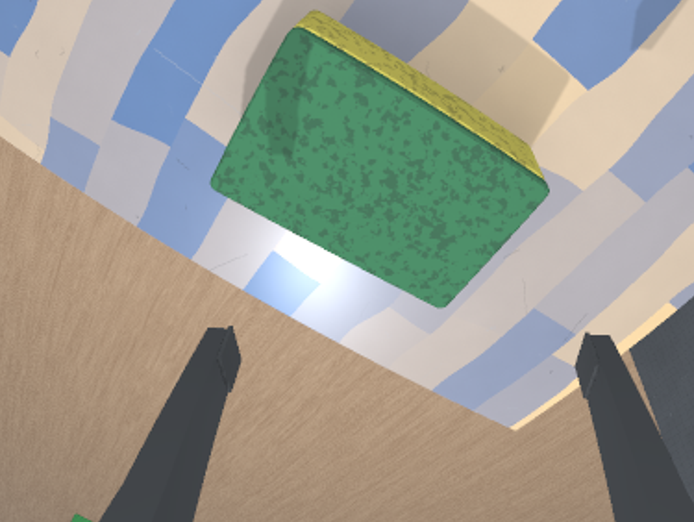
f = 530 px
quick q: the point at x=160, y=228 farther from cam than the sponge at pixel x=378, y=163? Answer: Yes
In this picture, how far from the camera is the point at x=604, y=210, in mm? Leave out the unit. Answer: 227
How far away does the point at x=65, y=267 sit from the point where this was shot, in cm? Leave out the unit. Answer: 132.3
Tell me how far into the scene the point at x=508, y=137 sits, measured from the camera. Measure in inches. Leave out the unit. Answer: 7.8
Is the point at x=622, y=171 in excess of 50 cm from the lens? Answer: No
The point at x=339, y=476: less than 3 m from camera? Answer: Yes
